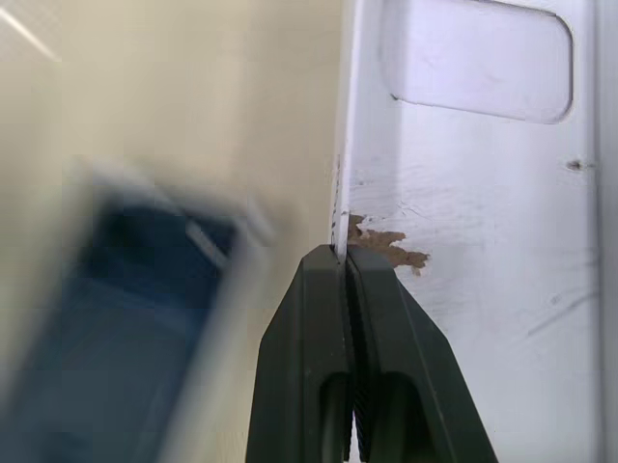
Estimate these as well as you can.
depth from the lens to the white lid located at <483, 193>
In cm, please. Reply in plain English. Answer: The white lid located at <483, 193> has a depth from the camera of 12.4 cm.
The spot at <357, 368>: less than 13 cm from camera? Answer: yes
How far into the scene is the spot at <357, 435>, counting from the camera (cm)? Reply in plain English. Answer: The spot at <357, 435> is at a depth of 6.5 cm.
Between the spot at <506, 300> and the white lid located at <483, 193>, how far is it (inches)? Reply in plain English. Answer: The white lid located at <483, 193> and the spot at <506, 300> are 1.4 in apart.
